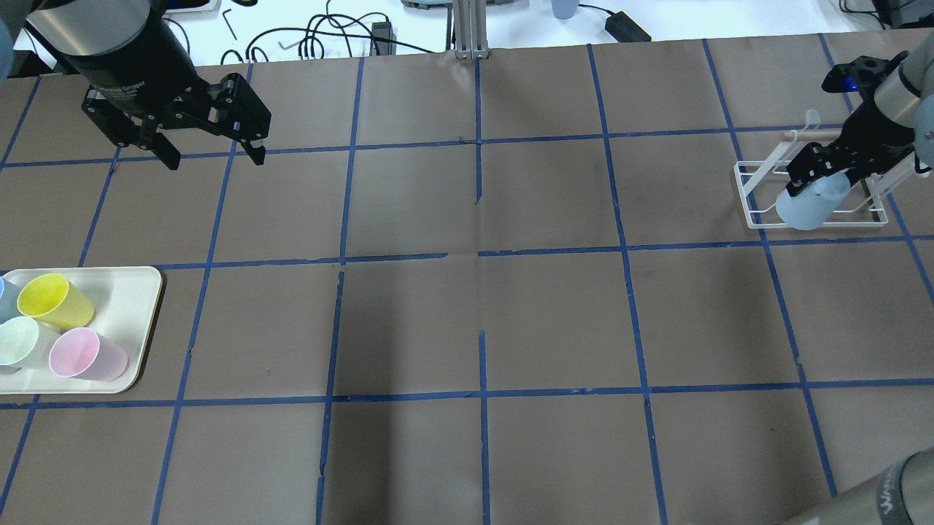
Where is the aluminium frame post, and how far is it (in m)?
(471, 32), 1.003 m
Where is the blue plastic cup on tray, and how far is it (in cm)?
(9, 310), 81.9 cm
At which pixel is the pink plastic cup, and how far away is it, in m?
(83, 354), 0.808 m
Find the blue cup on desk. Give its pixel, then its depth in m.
(564, 9), 1.188 m
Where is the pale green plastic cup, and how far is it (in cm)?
(23, 340), 81.5 cm
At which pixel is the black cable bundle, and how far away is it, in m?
(321, 25), 1.230 m
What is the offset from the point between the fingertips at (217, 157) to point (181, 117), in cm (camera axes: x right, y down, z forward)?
1.1, -1.8, -8.7
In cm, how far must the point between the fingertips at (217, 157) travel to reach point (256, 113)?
10.2
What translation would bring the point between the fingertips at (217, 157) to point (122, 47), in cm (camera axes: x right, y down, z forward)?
1.3, -4.6, -16.5
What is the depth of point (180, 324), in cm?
86.4
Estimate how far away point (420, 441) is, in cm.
76.4
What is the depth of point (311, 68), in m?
1.09
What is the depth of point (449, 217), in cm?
91.5
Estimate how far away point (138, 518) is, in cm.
74.2
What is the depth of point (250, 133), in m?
0.49
